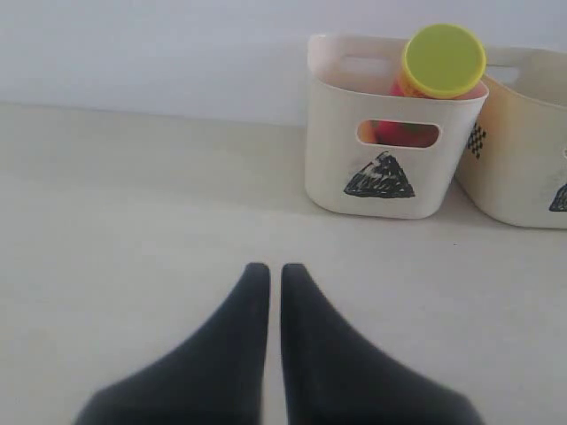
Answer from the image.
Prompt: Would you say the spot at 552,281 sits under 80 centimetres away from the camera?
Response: yes

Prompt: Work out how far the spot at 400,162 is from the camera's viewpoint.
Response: approx. 42.8 centimetres

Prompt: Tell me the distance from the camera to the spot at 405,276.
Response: approx. 39.5 centimetres

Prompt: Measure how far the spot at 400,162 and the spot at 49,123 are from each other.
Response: approx. 49.9 centimetres

